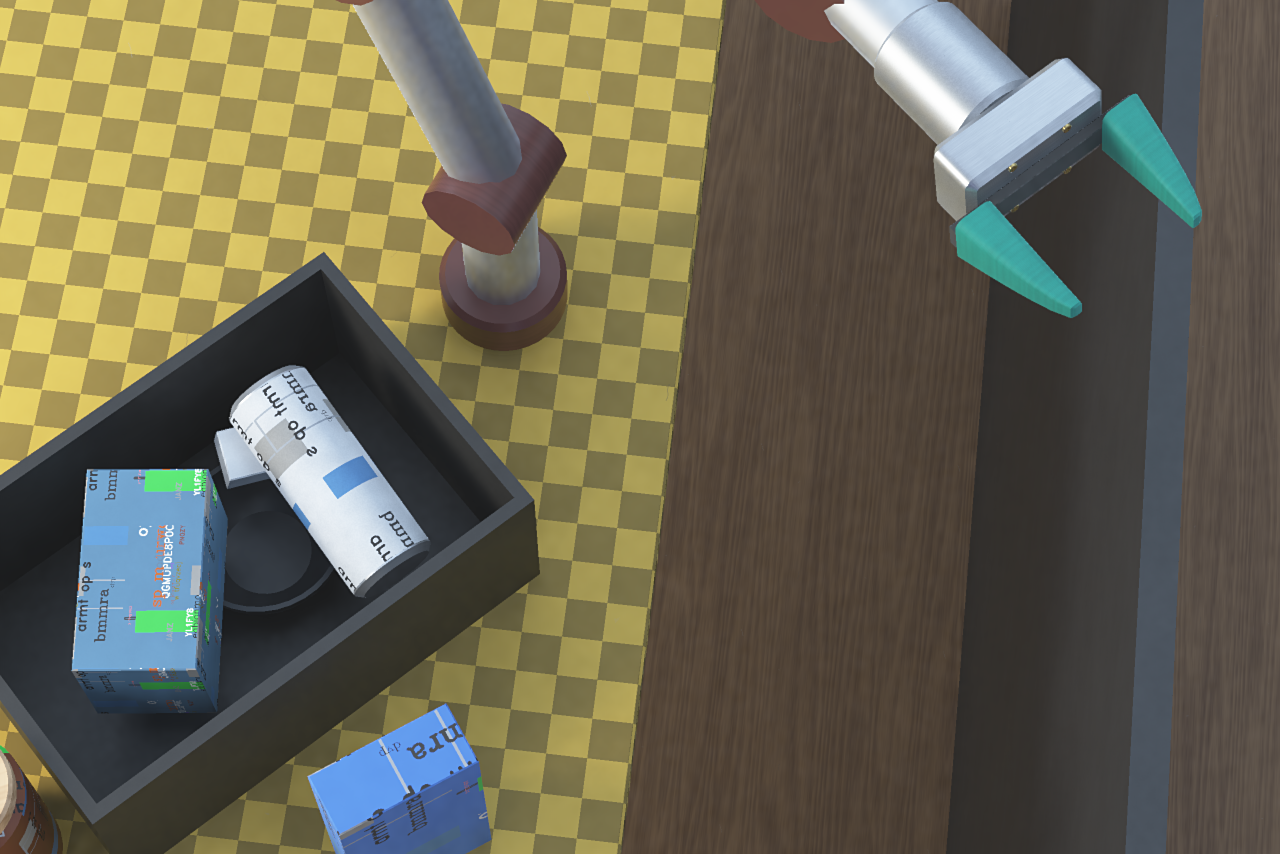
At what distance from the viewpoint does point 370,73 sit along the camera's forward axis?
182.9 cm

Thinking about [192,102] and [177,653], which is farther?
[192,102]

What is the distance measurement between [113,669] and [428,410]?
23.6cm

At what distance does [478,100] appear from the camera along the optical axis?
5.055 feet

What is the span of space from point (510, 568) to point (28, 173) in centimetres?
42.7

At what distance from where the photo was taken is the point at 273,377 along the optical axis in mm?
1605

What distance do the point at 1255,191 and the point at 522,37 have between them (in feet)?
3.632

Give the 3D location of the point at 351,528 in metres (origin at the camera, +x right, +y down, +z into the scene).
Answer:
(-0.163, 0.057, 1.587)

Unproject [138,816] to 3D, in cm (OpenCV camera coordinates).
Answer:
(-27.6, 21.4, 154.5)

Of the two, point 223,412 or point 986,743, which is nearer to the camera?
point 223,412

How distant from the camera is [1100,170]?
6.059 feet

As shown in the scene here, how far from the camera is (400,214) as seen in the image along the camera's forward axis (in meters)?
1.788

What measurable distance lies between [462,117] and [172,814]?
423 millimetres

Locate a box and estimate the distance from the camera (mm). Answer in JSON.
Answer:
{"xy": [150, 591], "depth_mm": 1558}

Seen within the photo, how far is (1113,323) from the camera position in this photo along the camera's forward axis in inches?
66.43

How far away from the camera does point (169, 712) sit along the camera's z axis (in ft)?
5.290

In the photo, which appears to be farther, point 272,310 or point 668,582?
point 668,582

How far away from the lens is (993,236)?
53.60 inches
